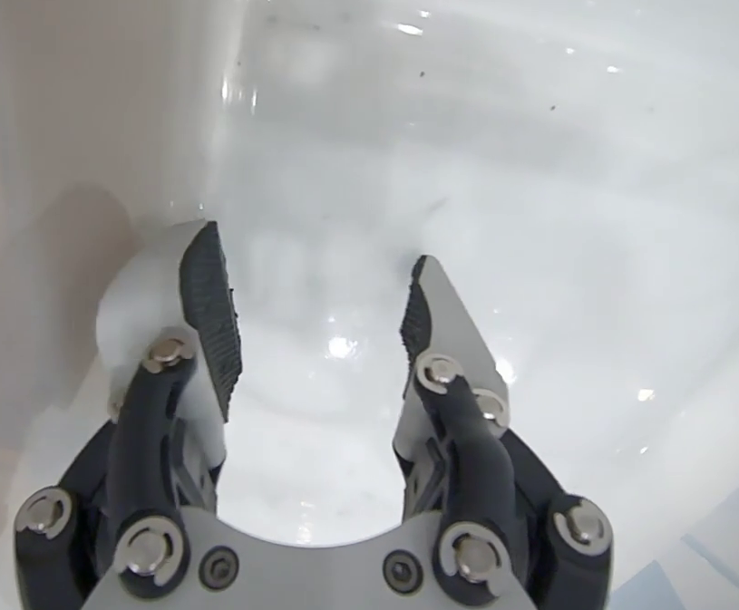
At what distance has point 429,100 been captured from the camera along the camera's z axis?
110 mm

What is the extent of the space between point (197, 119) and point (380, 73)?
0.170 ft

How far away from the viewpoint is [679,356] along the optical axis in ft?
0.515

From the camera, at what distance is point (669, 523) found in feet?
0.703

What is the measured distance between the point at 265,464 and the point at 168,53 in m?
0.176

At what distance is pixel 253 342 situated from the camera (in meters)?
0.161

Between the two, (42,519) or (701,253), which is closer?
(42,519)

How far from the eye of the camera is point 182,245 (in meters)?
0.105

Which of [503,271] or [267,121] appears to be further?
[503,271]

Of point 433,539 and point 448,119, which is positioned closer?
point 433,539

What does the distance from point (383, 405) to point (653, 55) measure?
13.8 centimetres

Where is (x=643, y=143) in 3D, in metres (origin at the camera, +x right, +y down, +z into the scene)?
(0.070, -0.042, 0.116)

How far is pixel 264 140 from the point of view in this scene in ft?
0.383

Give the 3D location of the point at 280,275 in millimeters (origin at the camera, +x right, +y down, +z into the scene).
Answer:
(-30, -10, 143)

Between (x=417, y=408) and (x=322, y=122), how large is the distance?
0.077m

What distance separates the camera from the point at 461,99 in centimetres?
11.0

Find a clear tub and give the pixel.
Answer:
[556,50]

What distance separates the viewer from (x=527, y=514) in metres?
0.083
